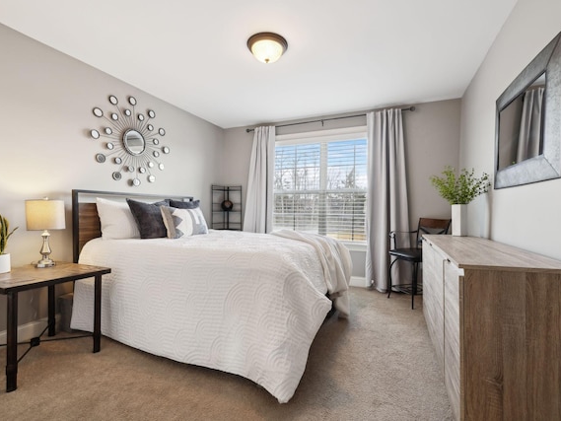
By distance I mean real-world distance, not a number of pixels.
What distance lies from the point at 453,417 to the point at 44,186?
3.32 meters

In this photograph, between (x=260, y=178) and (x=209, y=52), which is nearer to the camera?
(x=209, y=52)

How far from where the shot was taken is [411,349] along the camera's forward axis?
2.21 m

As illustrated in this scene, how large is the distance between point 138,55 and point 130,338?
2.43 metres

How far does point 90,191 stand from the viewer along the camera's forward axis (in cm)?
274

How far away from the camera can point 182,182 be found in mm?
4028

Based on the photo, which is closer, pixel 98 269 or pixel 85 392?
pixel 85 392

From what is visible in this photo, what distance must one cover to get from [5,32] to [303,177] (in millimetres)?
3496

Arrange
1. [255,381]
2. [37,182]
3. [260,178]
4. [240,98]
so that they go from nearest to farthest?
[255,381]
[37,182]
[240,98]
[260,178]

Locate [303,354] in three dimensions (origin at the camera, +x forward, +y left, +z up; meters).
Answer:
(1.64, -0.13, -0.82)

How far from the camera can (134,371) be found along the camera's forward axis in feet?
6.08

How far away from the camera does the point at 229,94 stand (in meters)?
3.48

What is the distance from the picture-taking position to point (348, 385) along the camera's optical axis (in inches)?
69.0

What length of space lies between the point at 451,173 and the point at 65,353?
352cm

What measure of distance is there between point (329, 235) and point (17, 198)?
355cm

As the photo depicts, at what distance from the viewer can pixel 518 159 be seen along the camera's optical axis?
1.82 meters

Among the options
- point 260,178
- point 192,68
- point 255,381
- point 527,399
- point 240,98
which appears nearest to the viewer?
point 527,399

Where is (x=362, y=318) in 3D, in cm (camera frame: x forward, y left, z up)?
(284, -80, -107)

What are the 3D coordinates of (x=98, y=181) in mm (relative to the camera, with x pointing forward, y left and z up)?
(2883, 1865, 292)

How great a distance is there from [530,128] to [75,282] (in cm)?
341

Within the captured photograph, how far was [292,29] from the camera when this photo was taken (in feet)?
7.31

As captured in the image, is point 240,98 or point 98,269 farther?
point 240,98

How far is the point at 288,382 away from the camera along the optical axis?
59.4 inches
